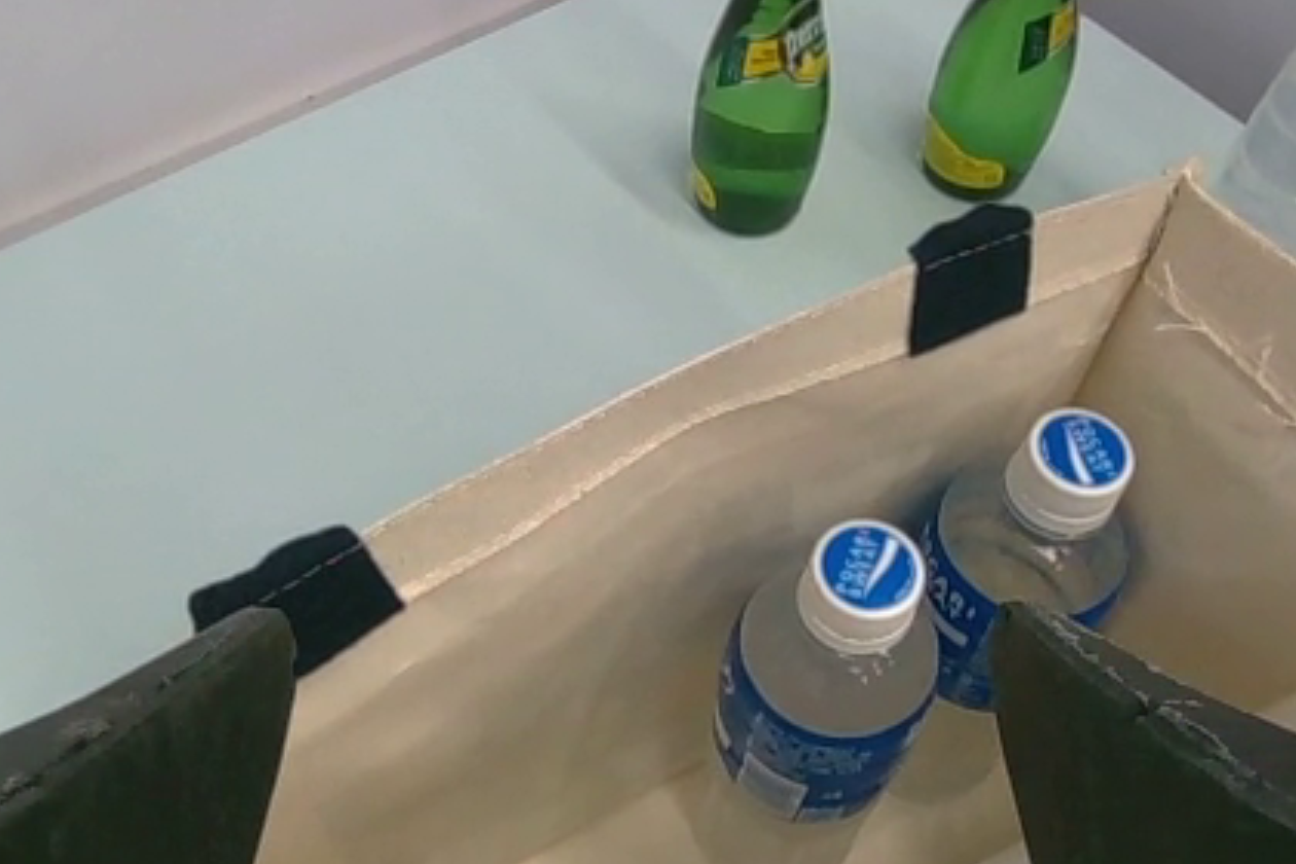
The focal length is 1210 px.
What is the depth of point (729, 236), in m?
0.655
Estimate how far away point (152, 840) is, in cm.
10.9
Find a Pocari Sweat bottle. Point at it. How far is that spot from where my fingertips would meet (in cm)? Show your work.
Where the fingertips would meet: pixel (637, 631), depth ~ 14.9 cm
Pocari Sweat bottle: pixel (831, 655), depth ~ 33.2 cm
Forward = object depth - fingertip depth = 33.2 - 14.9 = 18.3 cm
Right of the fingertips ~ 5.1 cm
Down from the fingertips ~ 2.9 cm
Straight-line distance = sqrt(forward**2 + right**2 + down**2) = sqrt(18.3**2 + 5.1**2 + 2.9**2) = 19.2 cm
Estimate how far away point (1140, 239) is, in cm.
33.3
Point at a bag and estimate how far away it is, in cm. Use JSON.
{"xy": [461, 732], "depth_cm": 35.0}
